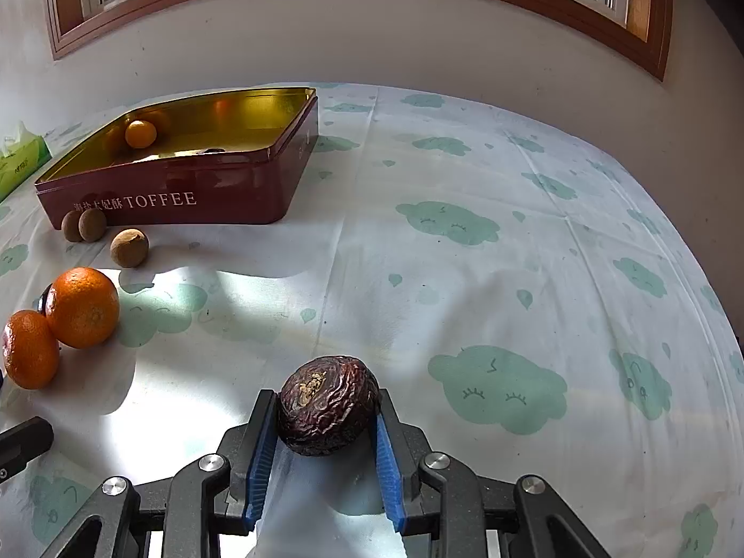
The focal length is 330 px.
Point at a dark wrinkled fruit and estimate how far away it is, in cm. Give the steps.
Position in the image: (329, 400)
Edges: (284, 441), (367, 368)
Size in pixels = sqrt((367 - 284)^2 + (441 - 368)^2) = 111 px
Actual size ≈ 3.7 cm
Distance from the camera = focal length * actual size / size in pixels = 330 * 3.7 / 111 = 11.0 cm
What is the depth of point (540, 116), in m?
0.465
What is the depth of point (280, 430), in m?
0.107
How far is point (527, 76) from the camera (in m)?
0.414
